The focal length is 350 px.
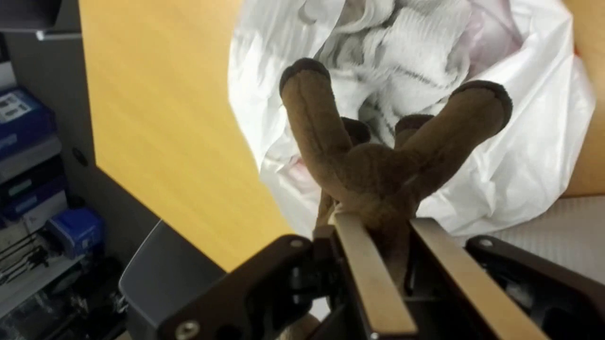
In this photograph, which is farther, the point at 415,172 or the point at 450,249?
the point at 415,172

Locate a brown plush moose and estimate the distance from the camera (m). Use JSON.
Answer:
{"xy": [373, 165], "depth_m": 0.132}

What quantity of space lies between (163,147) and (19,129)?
3020 millimetres

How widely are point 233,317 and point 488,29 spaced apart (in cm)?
34.2

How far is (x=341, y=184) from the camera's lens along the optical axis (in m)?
0.136

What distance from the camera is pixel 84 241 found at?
354.1cm

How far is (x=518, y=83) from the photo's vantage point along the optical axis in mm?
287

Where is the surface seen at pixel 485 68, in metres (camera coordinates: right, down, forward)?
(0.173, -0.100, 0.333)

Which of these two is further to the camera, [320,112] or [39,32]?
[39,32]

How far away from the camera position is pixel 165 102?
63.0 cm

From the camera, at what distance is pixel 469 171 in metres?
0.332

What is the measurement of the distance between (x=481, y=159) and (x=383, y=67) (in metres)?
0.124

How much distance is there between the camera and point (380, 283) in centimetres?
9.1

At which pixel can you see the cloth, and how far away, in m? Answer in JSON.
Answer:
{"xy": [420, 52], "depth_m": 0.294}

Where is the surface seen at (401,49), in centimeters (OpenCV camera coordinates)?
(8.4, -10.5, 29.9)

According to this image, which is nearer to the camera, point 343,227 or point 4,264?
point 343,227

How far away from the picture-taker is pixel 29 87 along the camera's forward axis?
119.47 inches

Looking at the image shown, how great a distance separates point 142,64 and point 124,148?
277mm

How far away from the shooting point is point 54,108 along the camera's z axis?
299.8 centimetres
